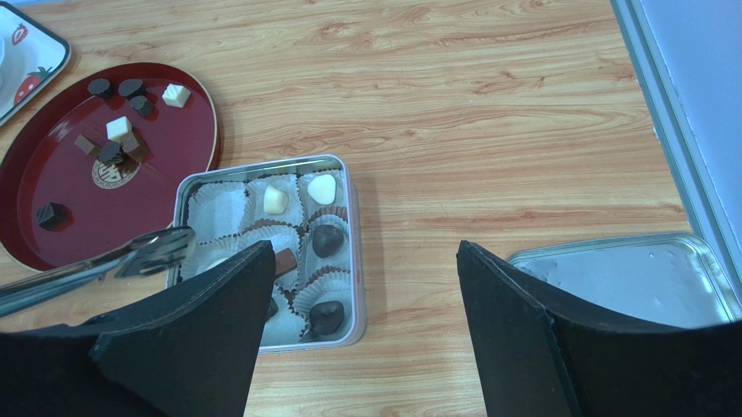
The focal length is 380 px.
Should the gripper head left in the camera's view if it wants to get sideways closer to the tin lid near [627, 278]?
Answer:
no
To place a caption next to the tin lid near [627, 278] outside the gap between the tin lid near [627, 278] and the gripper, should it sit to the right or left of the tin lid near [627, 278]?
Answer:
right
